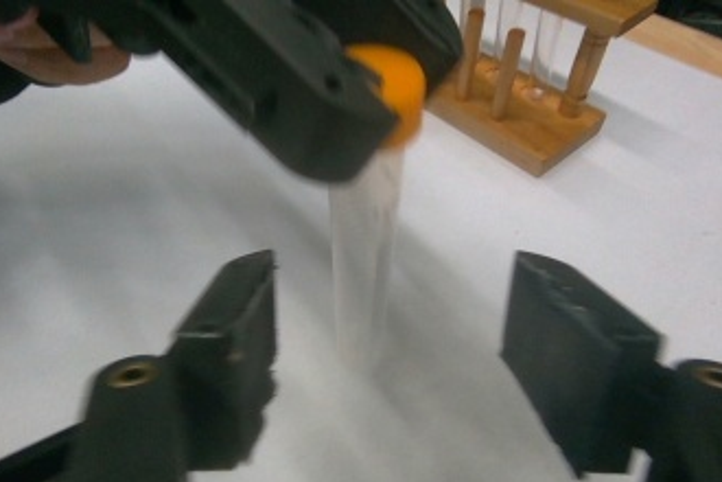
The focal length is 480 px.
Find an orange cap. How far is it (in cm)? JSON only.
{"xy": [401, 90], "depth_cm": 8.7}
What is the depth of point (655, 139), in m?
0.309
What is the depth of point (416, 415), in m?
0.207
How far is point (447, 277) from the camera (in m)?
0.250
